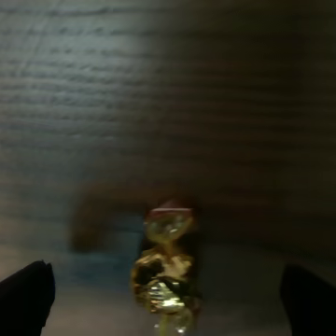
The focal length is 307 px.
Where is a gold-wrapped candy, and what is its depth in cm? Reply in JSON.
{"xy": [169, 271], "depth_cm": 9.5}
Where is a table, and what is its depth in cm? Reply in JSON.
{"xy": [60, 94], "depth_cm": 9.1}
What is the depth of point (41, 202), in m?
0.103
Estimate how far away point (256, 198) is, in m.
0.099
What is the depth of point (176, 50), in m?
0.086
